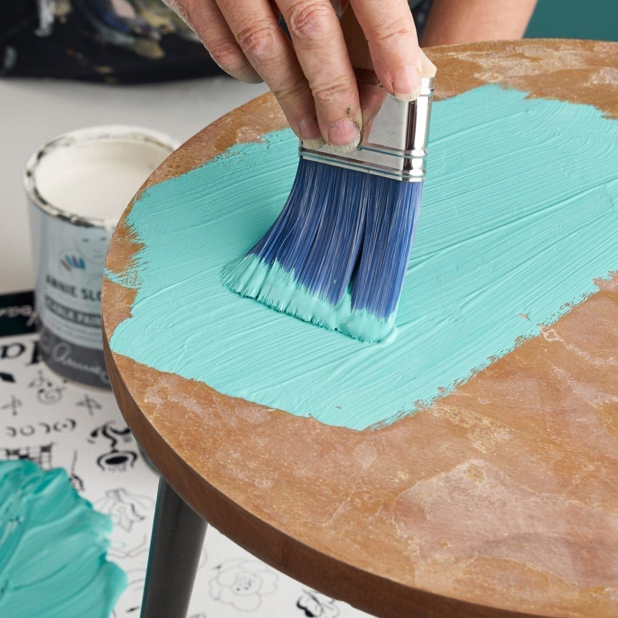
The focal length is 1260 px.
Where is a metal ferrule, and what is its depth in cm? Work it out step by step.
Location: (386, 135)
Edge pixels: (320, 162), (431, 107)
Apparent span = sqrt((431 - 320)**2 + (162 - 107)**2) = 124 px
Actual span ~ 5.1 cm
Distance from the camera = focal length * actual span / apparent span = 1260 * 5.1 / 124 = 51.8 cm
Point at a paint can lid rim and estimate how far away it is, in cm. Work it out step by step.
Location: (84, 139)
Edge pixels: (29, 196), (154, 129)
Apparent span = sqrt((154 - 29)**2 + (196 - 129)**2) = 142 px
Actual span ~ 9.0 cm
Distance from the camera = focal length * actual span / apparent span = 1260 * 9.0 / 142 = 79.9 cm
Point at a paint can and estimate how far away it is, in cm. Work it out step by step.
Location: (81, 234)
Edge pixels: (57, 371), (101, 127)
Apparent span = sqrt((101 - 57)**2 + (371 - 127)**2) = 248 px
Actual span ~ 15.6 cm
Distance from the camera = focal length * actual span / apparent span = 1260 * 15.6 / 248 = 79.3 cm
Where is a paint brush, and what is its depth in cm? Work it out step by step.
Location: (348, 215)
Edge pixels: (308, 319), (432, 65)
Apparent span = sqrt((432 - 308)**2 + (319 - 65)**2) = 283 px
Actual span ~ 12.1 cm
Distance from the camera = focal length * actual span / apparent span = 1260 * 12.1 / 283 = 53.9 cm
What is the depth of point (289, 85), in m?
0.528
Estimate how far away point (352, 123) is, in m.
0.517
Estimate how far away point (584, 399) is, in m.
0.511
